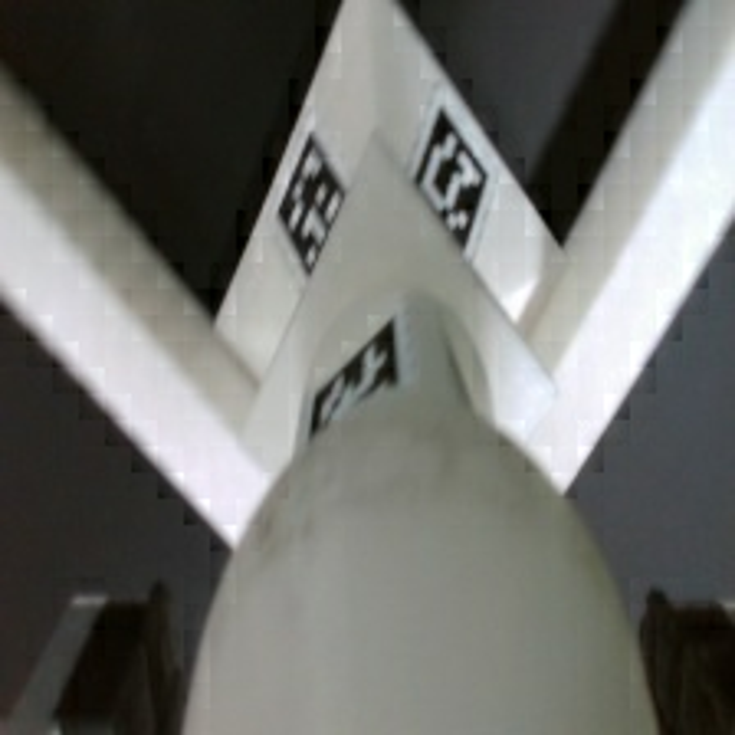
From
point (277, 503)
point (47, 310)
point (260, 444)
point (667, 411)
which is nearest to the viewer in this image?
point (277, 503)

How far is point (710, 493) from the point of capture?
0.204m

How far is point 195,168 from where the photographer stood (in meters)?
0.176

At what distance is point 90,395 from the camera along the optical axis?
194mm

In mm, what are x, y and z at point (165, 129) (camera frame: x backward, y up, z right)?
(-173, 43, -69)

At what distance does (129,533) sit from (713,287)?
0.227 m

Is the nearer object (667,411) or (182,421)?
(182,421)

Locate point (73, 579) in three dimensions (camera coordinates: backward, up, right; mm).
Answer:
(-212, -50, -122)

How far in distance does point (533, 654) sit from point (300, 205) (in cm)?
12.7

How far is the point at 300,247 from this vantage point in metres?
0.164

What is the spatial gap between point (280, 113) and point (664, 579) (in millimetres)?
183

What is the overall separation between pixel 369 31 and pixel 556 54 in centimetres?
6.2

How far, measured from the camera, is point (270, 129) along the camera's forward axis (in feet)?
0.570

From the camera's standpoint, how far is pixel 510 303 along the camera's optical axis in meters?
0.167

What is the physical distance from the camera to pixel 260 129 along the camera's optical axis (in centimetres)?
17.4

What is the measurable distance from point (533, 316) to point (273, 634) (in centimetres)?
13.7

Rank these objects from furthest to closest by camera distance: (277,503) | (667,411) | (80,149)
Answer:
1. (667,411)
2. (80,149)
3. (277,503)

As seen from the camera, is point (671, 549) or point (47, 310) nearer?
point (47, 310)

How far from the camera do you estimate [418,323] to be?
0.105 metres

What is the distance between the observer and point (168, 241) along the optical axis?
0.594ft

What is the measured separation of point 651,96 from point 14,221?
19.4 cm

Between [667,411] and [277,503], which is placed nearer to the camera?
[277,503]

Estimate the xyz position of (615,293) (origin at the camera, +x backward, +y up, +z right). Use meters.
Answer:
(-0.153, 0.011, 0.071)
